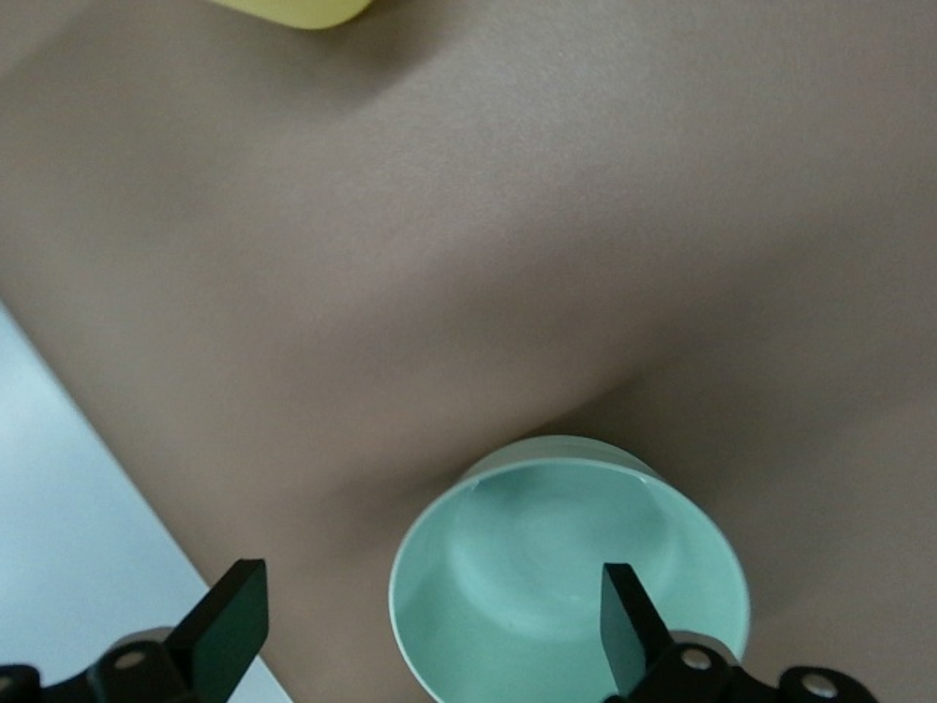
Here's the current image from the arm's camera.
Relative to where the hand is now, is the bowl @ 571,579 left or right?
right
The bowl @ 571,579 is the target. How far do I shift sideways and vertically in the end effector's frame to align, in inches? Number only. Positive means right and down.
2.0, 1.3
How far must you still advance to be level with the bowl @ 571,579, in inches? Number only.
2.4
